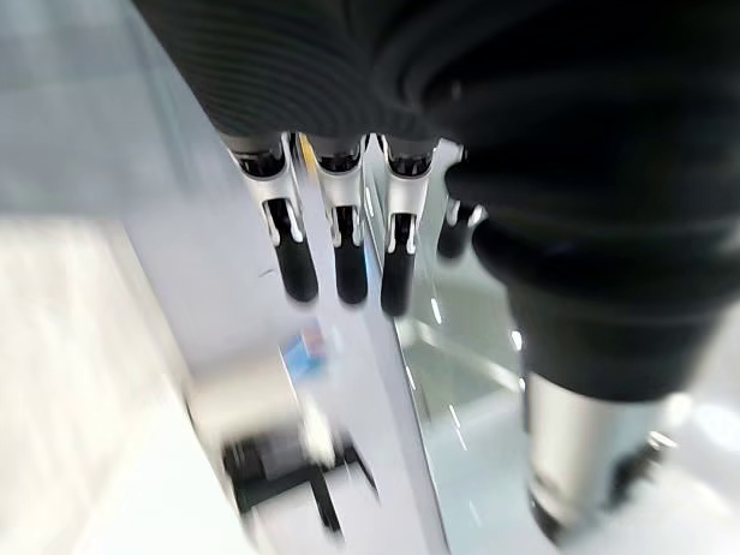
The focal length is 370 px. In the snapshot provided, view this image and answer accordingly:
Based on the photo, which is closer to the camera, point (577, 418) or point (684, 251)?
point (684, 251)

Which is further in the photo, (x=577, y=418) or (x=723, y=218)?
(x=577, y=418)

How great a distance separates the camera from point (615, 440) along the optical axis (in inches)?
2.94

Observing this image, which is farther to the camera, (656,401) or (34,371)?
(34,371)

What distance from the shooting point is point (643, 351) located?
2.36 inches

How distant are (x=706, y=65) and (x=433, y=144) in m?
0.061

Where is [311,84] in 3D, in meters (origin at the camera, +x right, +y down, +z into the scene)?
(-0.010, -0.032, 0.065)

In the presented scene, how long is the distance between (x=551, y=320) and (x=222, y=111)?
7.4 centimetres

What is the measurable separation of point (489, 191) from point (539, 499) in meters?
0.086

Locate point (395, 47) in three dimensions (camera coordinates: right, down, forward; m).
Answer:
(0.004, -0.032, 0.054)

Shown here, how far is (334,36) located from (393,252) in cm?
9.9

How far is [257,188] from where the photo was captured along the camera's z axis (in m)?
0.131

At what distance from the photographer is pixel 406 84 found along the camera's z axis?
60 millimetres

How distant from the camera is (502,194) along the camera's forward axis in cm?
6.1

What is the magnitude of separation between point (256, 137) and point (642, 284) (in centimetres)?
8.3

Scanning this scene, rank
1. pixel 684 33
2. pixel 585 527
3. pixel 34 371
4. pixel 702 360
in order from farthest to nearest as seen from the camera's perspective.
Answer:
1. pixel 34 371
2. pixel 585 527
3. pixel 702 360
4. pixel 684 33

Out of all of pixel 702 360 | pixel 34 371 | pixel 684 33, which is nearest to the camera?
pixel 684 33

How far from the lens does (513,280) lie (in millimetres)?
68

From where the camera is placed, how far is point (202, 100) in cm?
7.5

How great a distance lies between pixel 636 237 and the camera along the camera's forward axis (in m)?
0.051

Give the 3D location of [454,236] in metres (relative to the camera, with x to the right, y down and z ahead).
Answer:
(0.039, -0.019, 0.174)

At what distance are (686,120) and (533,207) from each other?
2.0cm

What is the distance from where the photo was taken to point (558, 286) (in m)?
0.061
